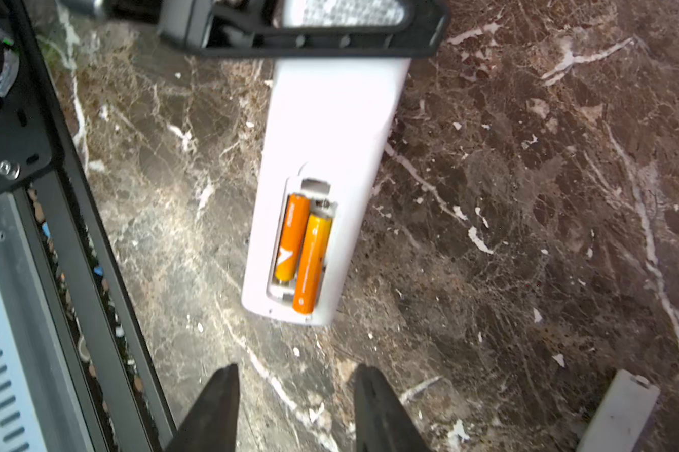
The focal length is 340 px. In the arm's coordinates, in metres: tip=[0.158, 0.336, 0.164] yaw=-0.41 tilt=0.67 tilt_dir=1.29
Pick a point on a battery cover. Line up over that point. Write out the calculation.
Battery cover: at (618, 424)
Spot straight below the gripper: (311, 311)
Gap right in the image ≈ 0.189 m
Gap up in the image ≈ -0.061 m
Image right, in the arm's axes = (cos(yaw), sin(yaw)) = (cos(-0.41), sin(-0.41)) = (0.917, -0.399)
Image up, in the arm's axes = (-sin(yaw), cos(yaw)) = (0.399, 0.917)
Move = gap right × image right + gap up × image up = 0.189 × (0.917, -0.399) + (-0.061) × (0.399, 0.917) = (0.149, -0.131) m
Target = tip + move = (0.158, 0.336) + (0.149, -0.131) = (0.307, 0.205) m
Distance to move = √(0.149² + (-0.131)²) = 0.198 m
Lined up before the move (within 0.02 m)? 0.198 ≥ 0.02, so no
